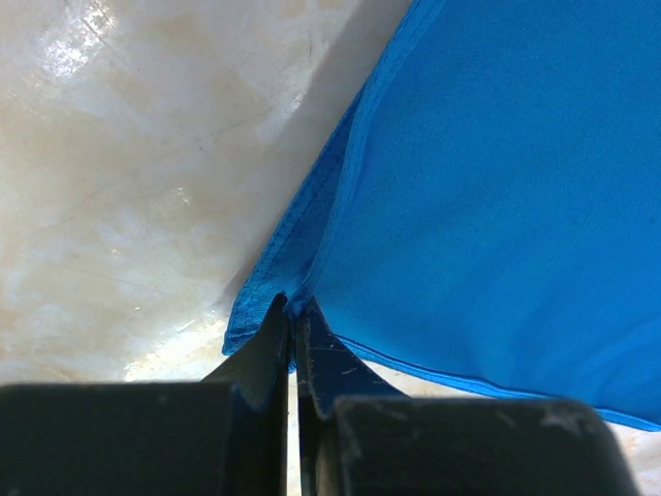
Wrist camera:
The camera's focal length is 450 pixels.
The surface at (220,55) has a depth from the camera of 10 centimeters.
From the viewpoint of this photo, the surface at (345,172) is 12 centimeters away.
From the viewpoint of this photo, the surface at (132,434) is 3 centimeters away.
Judging by eye, the surface at (182,91) is 10 centimeters from the camera.
The surface at (578,296) has a depth from the camera of 20 centimeters.
The segment joining the surface at (132,434) and the surface at (182,91) has a length of 9 centimeters.
The surface at (495,153) lies at a distance from the surface at (345,172) of about 5 centimeters.
The surface at (562,98) lies at roughly 13 centimeters from the camera.
